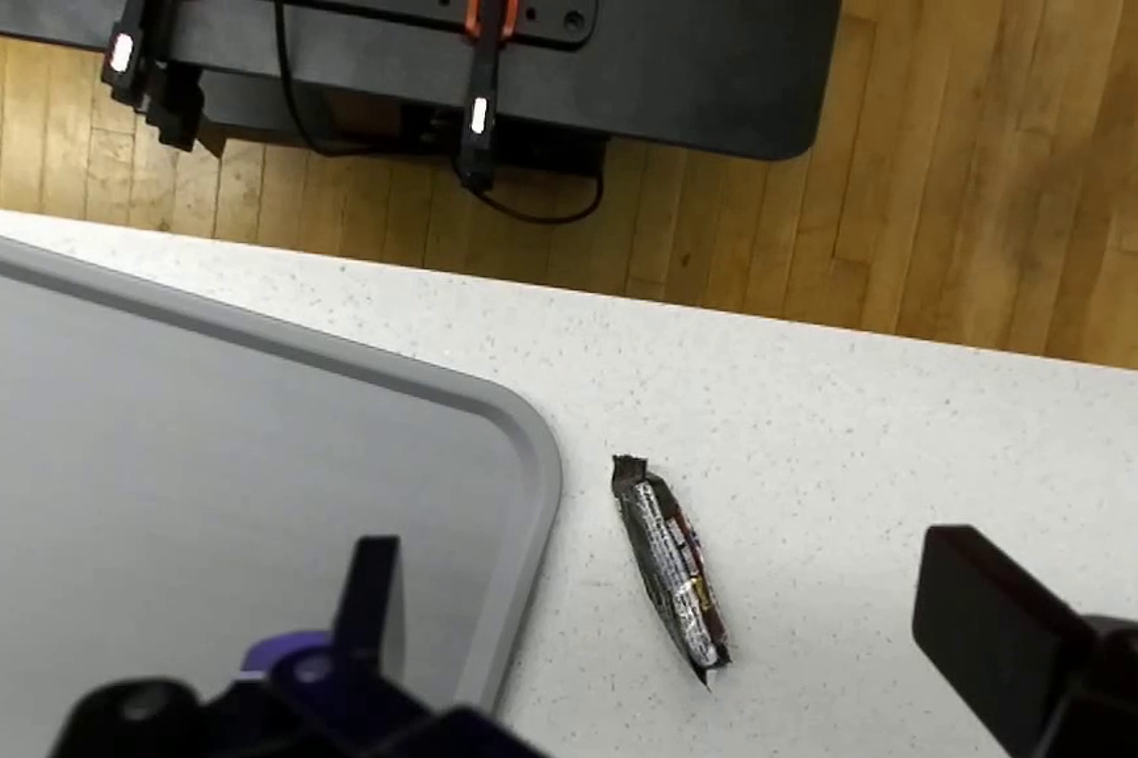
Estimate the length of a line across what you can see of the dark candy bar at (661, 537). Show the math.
Real span ~ 12.6 cm
Opposite edges: (635, 458), (706, 671)
Span in pixels = sqrt((706 - 635)**2 + (671 - 458)**2) = 225 px
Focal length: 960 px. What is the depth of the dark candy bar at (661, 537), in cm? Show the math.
Depth = focal length * real span / span in pixels = 960 * 12.6 / 225 = 53.8 cm
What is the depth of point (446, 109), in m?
0.58
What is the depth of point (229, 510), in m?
0.52
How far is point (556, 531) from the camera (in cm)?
53.8
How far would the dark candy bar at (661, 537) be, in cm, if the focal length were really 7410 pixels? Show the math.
Depth = focal length * real span / span in pixels = 7410 * 12.6 / 225 = 415.0 cm
